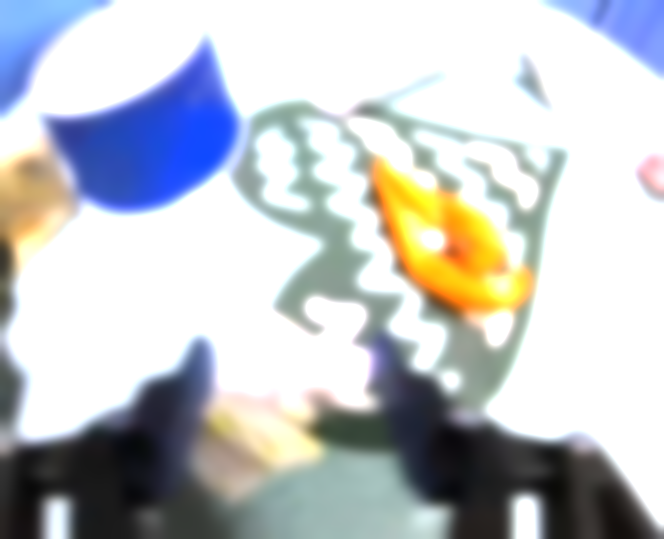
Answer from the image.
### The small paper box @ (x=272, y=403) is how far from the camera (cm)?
11.2 cm.

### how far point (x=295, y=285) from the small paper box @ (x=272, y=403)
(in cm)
3.7 cm.

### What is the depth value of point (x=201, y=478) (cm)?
10.2 cm.

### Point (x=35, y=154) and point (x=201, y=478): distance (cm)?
11.5 cm.

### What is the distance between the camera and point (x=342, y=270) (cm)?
12.9 cm.

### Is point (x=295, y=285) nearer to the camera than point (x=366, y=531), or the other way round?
Point (x=366, y=531).

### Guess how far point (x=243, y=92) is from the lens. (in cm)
15.8 cm.

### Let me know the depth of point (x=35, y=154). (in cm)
10.3 cm.

